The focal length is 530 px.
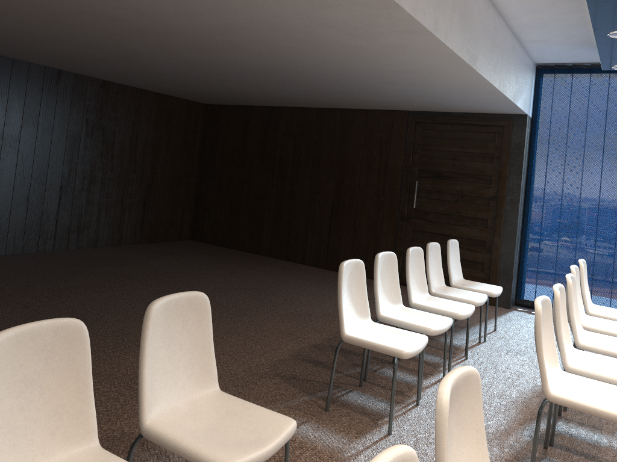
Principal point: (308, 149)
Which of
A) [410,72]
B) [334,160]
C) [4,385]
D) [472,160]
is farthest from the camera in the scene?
[334,160]

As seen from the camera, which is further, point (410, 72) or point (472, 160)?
point (472, 160)

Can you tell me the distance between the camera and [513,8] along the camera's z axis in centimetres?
489

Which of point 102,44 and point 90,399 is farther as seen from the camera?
point 102,44

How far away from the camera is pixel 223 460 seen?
1.76 metres

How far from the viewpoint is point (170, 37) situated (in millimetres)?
4475

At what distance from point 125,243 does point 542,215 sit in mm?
6044

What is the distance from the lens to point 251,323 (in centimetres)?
489

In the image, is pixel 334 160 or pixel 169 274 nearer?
pixel 169 274

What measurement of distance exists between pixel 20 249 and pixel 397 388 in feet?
17.6

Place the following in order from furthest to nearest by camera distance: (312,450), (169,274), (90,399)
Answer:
(169,274), (312,450), (90,399)

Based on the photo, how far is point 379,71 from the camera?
16.4 feet

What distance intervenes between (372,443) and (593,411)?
1144 millimetres

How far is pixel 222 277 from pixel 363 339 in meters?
3.76

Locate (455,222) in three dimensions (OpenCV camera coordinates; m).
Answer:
(1.97, 0.98, 7.08)

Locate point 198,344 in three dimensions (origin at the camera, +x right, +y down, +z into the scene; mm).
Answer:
(-473, 840, 2273)

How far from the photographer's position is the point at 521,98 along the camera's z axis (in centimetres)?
627

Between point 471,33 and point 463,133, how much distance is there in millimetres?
3027

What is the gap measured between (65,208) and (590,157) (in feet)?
22.7

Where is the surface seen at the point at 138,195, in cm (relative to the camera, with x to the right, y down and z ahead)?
(-269, 74, 838)

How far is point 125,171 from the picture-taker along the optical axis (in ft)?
26.7

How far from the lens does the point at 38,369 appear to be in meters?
1.68

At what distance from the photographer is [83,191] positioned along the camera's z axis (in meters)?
7.53
